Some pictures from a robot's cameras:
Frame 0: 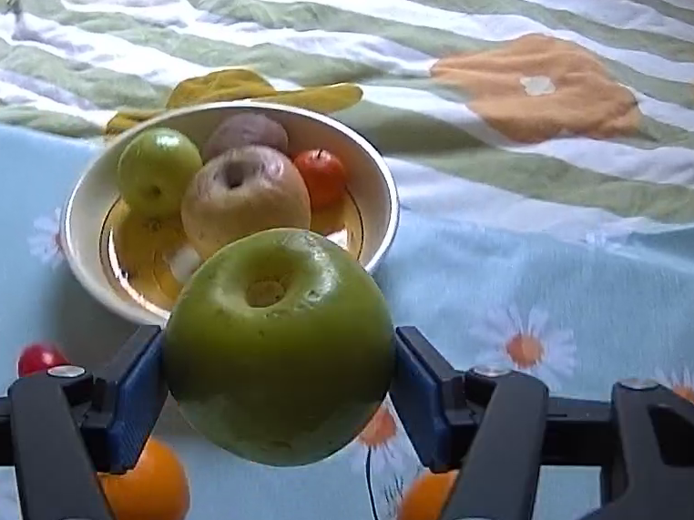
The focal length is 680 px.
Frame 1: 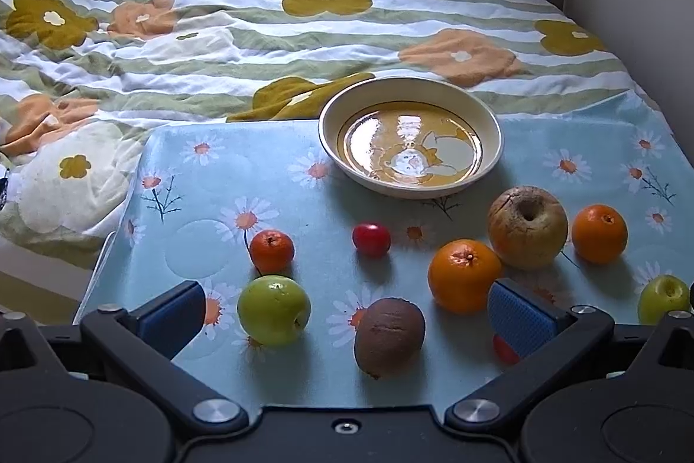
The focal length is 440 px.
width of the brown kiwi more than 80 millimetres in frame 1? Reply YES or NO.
NO.

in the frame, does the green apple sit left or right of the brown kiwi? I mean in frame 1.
Left.

